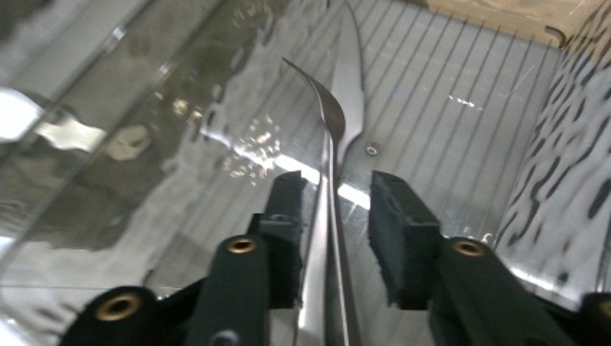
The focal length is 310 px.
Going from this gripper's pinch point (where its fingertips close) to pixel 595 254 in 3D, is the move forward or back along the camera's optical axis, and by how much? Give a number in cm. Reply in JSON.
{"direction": "back", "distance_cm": 2.5}

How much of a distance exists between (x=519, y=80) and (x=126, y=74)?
211 mm

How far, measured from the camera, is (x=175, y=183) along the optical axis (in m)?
0.182

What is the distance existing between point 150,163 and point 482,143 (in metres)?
0.183

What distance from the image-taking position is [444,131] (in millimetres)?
177

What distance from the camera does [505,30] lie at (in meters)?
0.197

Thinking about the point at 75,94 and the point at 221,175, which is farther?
the point at 221,175

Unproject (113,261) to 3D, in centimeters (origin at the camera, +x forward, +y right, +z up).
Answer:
(16.9, -10.4, -4.8)

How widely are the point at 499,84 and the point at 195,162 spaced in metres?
0.186

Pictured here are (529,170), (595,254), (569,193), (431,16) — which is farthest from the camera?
(431,16)

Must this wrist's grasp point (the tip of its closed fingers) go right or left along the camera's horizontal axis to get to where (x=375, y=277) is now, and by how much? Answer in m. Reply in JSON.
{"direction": "right", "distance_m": 0.025}

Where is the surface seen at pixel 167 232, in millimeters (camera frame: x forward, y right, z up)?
(172, -76, -33)

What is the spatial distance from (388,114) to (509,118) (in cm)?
6.7

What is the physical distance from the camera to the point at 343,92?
193 millimetres

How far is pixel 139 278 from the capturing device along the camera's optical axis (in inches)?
6.47

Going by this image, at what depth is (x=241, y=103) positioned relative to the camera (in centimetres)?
19.8

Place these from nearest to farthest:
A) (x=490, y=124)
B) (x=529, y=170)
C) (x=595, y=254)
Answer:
(x=595, y=254) < (x=529, y=170) < (x=490, y=124)

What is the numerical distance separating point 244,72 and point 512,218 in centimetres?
17.4

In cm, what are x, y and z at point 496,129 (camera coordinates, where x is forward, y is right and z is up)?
(17.4, 10.7, 2.5)

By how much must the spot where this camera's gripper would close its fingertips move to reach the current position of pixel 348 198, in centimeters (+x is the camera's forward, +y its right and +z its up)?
(5.7, 1.4, -0.7)

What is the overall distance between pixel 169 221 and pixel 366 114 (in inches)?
5.08

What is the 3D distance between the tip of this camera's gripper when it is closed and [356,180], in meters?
0.063

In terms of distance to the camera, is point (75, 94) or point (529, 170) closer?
point (75, 94)

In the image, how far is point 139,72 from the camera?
0.141m

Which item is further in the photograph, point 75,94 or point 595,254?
point 75,94

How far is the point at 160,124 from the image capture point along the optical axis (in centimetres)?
16.9

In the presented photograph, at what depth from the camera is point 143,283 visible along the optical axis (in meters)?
0.163
